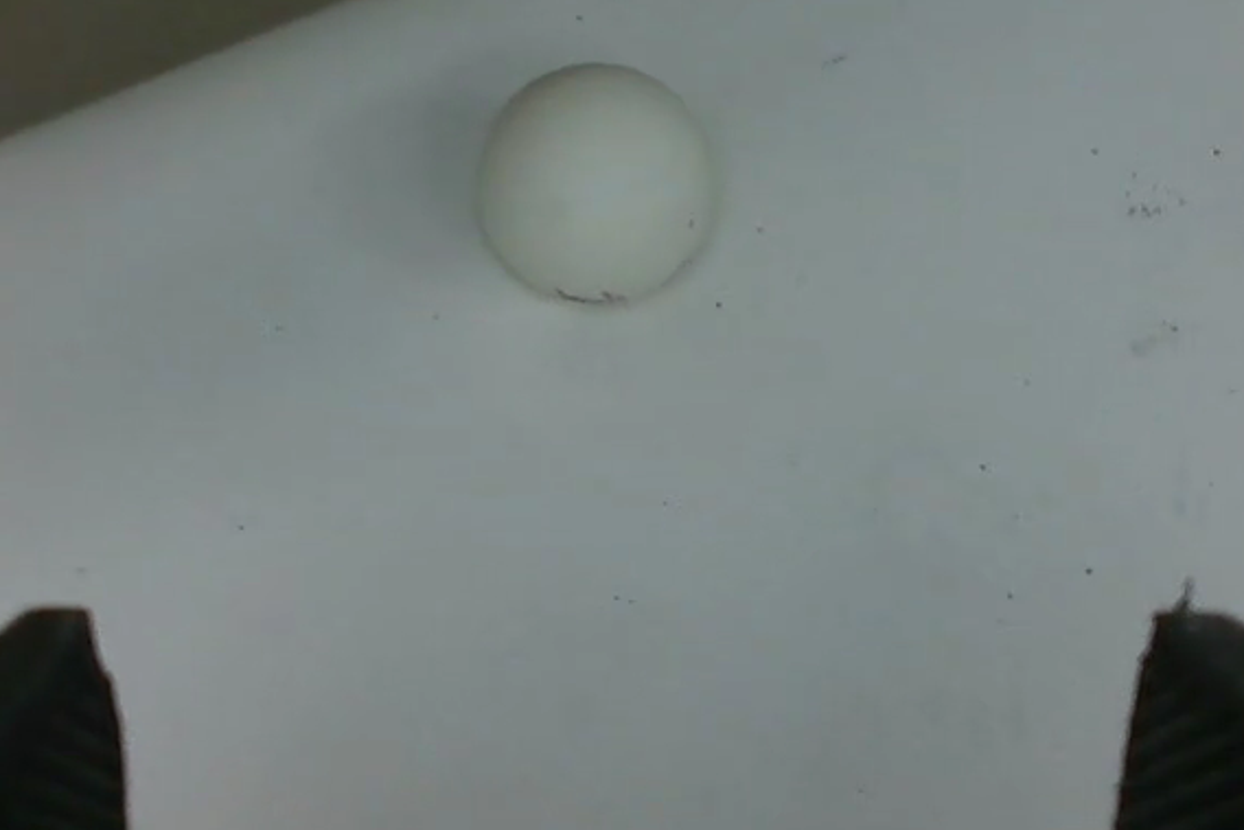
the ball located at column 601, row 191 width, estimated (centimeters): 3.9
